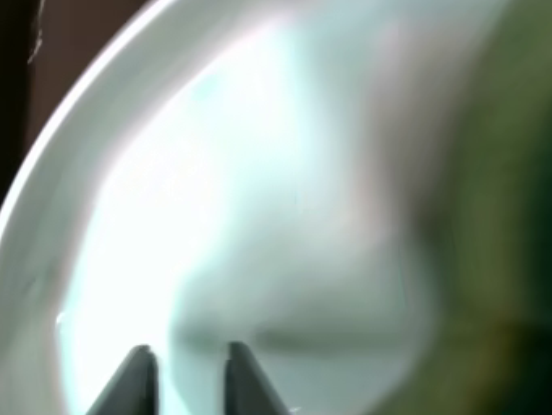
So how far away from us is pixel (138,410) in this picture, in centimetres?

6.9 cm.

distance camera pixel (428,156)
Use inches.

4.2 in.

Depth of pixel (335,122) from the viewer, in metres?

0.102 m.

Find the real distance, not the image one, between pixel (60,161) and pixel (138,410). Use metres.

0.050 m.

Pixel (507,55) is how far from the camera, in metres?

0.102 m.

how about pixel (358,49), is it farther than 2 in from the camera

Yep.

